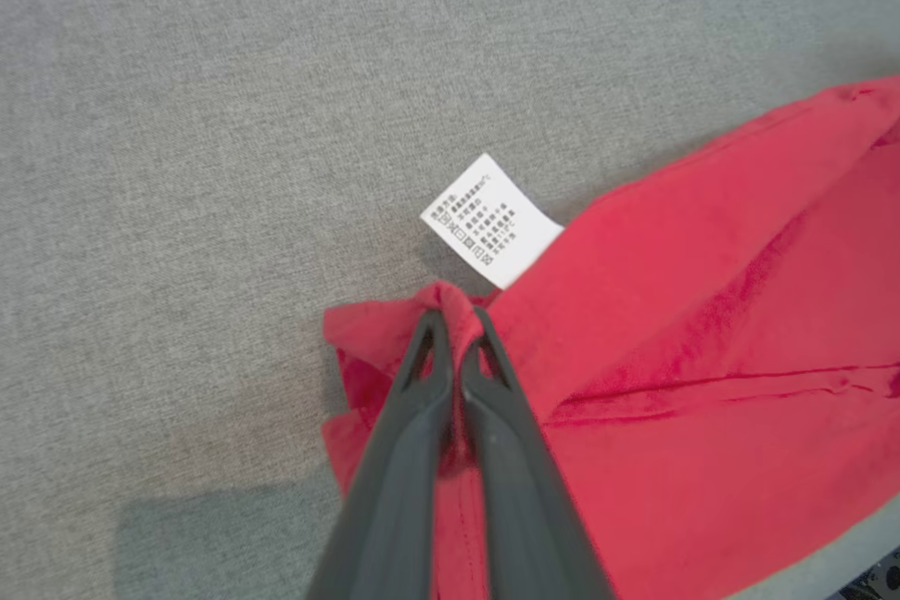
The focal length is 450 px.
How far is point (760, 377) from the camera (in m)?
0.191
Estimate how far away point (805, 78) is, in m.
0.223
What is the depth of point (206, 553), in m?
0.140
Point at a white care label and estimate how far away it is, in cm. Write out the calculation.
Pixel: (485, 218)
Edge pixels: (460, 255), (521, 193)
Apparent size = √((521 - 460)² + (255 - 193)²) = 87 px
Actual size ≈ 2.6 cm
Distance = focal length · actual size / apparent size = 450 · 2.6 / 87 = 13.4 cm
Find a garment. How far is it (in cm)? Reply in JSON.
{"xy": [768, 348], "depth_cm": 19.5}
